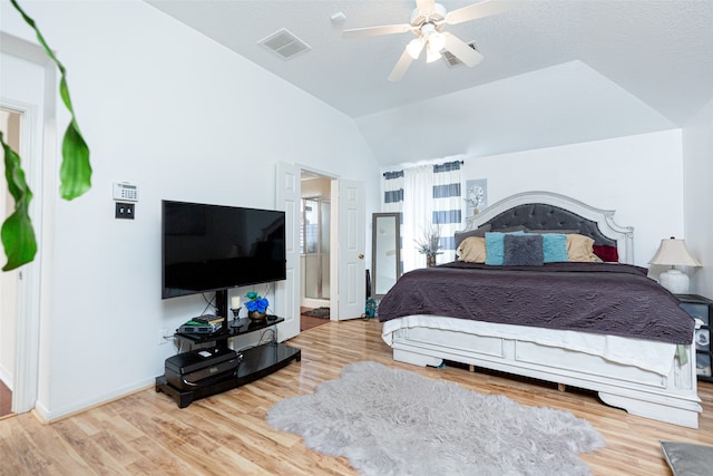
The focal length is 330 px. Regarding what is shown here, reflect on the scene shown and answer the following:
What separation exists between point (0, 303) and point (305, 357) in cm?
256

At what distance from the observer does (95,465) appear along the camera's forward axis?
1713mm

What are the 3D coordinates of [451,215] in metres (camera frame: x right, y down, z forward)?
(1.49, -0.35, 5.13)

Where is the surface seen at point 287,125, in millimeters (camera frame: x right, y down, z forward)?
(-822, -1351, 3938)

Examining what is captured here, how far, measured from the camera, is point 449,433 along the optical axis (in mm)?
1938

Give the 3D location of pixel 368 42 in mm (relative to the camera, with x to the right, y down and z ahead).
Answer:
(110, -1827, 3074)

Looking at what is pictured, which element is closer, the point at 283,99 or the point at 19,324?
the point at 19,324

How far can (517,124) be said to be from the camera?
4.30 meters

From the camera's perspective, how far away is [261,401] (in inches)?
93.1

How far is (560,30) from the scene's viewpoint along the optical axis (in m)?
2.81

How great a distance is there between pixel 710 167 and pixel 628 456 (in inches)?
112

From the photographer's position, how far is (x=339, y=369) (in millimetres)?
2938

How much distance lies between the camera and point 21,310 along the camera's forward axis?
219 centimetres

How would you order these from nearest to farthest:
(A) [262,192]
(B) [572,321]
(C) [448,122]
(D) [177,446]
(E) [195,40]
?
(D) [177,446] < (B) [572,321] < (E) [195,40] < (A) [262,192] < (C) [448,122]

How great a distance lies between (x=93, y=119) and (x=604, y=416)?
4.04m

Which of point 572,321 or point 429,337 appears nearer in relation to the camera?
point 572,321

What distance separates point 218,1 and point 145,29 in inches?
24.8

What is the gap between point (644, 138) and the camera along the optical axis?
390cm

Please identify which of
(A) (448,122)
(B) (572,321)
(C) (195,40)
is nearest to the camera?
(B) (572,321)

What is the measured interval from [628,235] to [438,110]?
277 centimetres

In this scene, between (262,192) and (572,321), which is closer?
(572,321)

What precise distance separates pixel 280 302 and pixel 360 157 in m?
2.72

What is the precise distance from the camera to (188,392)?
90.3 inches
